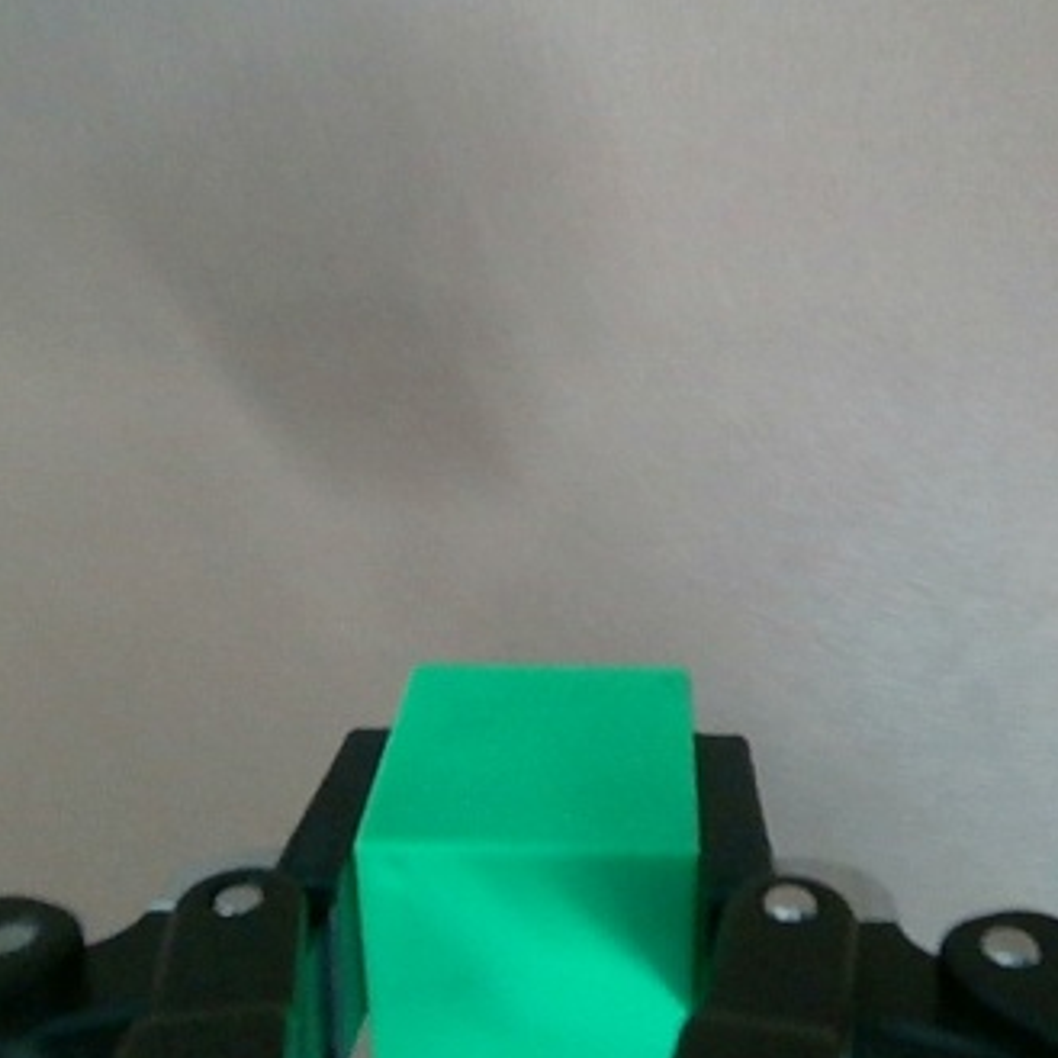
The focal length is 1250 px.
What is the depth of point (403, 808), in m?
0.13
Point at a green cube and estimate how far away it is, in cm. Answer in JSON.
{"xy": [532, 821], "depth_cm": 13.0}
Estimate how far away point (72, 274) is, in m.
0.23
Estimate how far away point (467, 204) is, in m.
0.23
